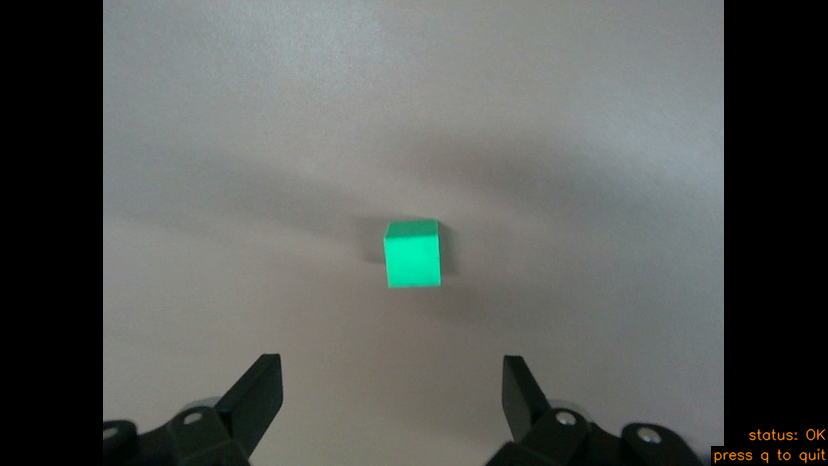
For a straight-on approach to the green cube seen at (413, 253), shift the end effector 0.9 centimetres to the right and 4.7 centimetres up.
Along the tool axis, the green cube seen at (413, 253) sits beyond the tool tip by 6.7 centimetres.
